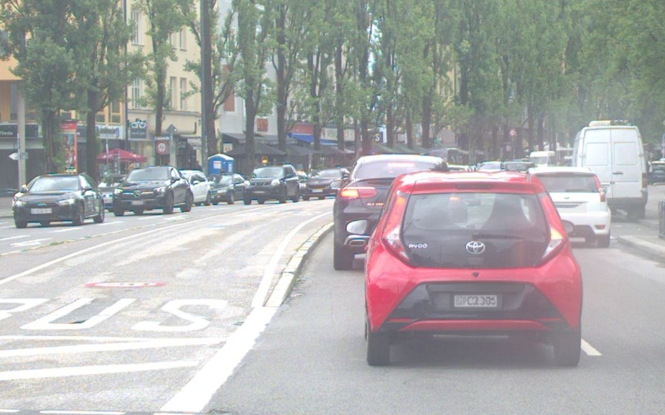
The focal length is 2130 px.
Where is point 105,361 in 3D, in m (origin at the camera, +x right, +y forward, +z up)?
(-1.75, 16.52, -1.19)

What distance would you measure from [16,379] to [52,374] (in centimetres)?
29

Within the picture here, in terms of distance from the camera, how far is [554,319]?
1530 cm

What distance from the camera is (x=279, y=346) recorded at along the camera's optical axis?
1781 centimetres

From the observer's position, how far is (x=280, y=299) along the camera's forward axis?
23546 mm

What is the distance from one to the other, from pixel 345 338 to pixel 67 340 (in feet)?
7.90

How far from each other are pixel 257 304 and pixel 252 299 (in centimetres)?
91

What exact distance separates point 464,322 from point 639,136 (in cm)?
4265

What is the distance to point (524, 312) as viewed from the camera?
15292 mm

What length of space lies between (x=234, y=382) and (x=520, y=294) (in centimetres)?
213

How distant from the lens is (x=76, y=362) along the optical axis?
16480 millimetres

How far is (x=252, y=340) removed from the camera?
18522 mm

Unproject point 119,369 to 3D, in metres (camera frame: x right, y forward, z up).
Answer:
(-1.58, 15.92, -1.20)

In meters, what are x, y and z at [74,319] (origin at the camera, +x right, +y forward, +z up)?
(-2.50, 20.73, -1.08)

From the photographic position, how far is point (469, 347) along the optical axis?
1566 cm

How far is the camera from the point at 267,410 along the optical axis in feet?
44.0

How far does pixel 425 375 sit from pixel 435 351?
11.6 inches

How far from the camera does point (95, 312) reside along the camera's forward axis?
71.7ft
